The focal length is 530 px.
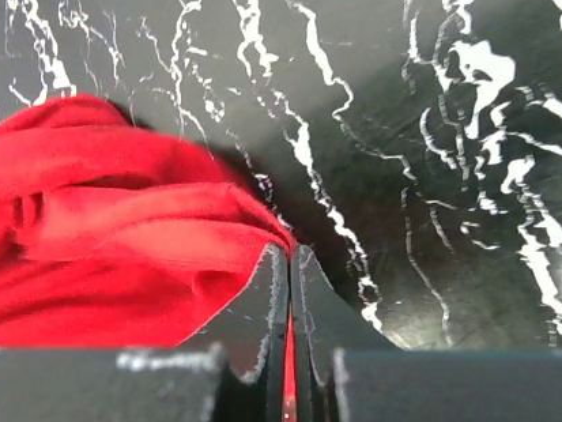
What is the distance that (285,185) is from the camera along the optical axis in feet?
1.208

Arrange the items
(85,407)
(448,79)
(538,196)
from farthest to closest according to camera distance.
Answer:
(448,79)
(538,196)
(85,407)

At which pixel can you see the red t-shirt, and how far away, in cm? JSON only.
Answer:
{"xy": [86, 211], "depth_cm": 35.6}

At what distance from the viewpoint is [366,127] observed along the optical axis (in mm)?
341

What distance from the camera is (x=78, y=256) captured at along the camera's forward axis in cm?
36.8

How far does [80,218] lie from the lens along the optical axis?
0.357 metres

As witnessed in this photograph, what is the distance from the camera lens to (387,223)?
1.099 feet

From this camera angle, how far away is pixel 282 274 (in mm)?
121

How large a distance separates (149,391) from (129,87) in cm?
43.1

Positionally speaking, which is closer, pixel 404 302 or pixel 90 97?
pixel 404 302

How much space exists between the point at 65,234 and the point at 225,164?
0.389 feet

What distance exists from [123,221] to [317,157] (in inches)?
5.24

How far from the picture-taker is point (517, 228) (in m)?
0.299

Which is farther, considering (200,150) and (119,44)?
(119,44)

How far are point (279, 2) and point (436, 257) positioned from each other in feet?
0.675

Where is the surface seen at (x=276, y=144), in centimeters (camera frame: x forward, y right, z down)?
(37.1, -0.3, -4.6)

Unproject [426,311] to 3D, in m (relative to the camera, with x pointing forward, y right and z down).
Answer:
(0.324, 0.089, 0.060)

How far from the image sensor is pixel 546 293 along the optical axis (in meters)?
0.293
